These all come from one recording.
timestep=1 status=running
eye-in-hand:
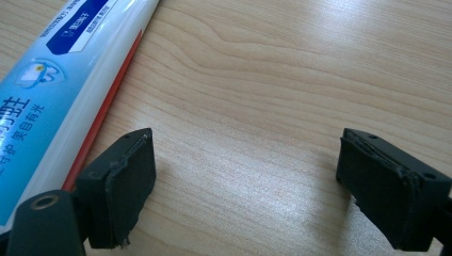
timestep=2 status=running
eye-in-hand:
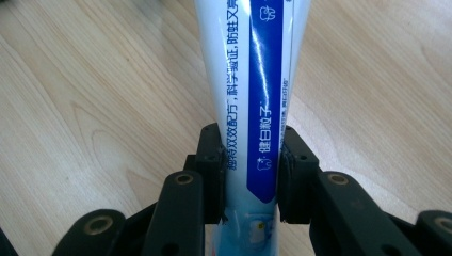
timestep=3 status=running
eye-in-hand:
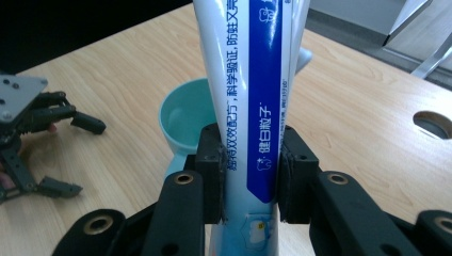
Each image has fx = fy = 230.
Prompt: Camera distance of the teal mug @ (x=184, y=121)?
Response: Somewhere near 25.1 centimetres.

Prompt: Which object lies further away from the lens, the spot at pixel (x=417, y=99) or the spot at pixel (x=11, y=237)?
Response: The spot at pixel (x=417, y=99) sits farther back.

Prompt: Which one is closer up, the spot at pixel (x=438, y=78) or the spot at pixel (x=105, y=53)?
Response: Should be the spot at pixel (x=105, y=53).

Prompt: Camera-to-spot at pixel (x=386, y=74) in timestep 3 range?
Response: Around 37.7 centimetres.

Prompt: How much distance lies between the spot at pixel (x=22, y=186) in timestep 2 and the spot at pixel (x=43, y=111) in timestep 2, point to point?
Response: Approximately 6.1 centimetres.

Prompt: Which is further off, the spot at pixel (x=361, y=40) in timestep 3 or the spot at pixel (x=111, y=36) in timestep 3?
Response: Looks like the spot at pixel (x=361, y=40) in timestep 3.

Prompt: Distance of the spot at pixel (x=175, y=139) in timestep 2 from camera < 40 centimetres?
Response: yes

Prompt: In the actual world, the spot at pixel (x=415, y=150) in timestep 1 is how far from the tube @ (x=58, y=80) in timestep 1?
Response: That's roughly 16.0 centimetres.

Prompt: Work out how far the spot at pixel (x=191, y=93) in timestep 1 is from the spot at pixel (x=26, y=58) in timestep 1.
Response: About 7.1 centimetres.

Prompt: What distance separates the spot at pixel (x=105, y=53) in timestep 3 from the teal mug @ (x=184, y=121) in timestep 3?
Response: I'd say 31.8 centimetres.

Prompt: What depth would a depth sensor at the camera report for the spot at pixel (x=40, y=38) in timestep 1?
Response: Approximately 10.2 centimetres.

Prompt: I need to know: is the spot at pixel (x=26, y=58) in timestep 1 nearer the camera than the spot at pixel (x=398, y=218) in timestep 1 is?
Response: no

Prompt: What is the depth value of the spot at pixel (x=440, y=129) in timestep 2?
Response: 16.9 centimetres.

